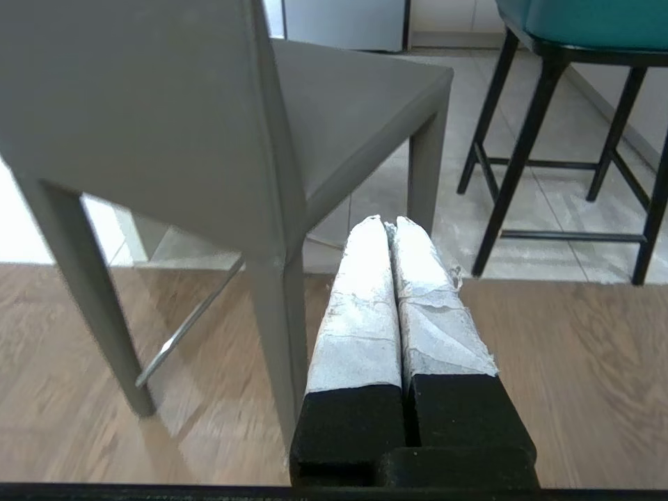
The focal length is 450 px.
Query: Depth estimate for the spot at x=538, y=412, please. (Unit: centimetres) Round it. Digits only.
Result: 83
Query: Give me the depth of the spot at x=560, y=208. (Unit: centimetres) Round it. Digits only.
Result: 132
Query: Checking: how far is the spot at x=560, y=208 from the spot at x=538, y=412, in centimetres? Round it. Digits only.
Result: 71
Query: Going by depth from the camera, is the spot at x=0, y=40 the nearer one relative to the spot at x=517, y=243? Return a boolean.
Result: true
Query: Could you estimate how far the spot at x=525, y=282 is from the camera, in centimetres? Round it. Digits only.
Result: 109
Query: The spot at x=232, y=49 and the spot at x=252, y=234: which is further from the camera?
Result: spot at x=252, y=234
